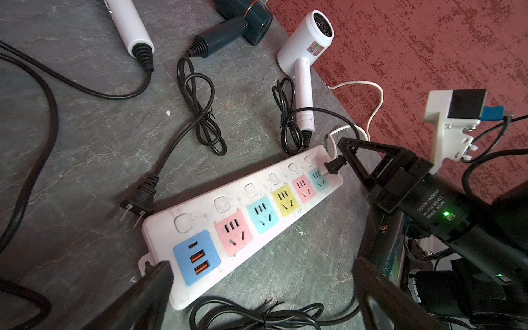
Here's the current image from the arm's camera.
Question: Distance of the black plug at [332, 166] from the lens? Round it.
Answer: 29 cm

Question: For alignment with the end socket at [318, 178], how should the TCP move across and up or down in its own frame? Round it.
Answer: 9 cm to the right and 7 cm down

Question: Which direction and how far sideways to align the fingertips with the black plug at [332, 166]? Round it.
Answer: 11 cm to the right

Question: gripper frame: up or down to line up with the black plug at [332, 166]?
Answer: down

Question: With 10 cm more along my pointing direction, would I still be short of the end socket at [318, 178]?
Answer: yes

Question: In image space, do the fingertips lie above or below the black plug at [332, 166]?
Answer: below

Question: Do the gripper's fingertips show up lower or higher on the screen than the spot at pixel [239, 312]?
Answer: higher

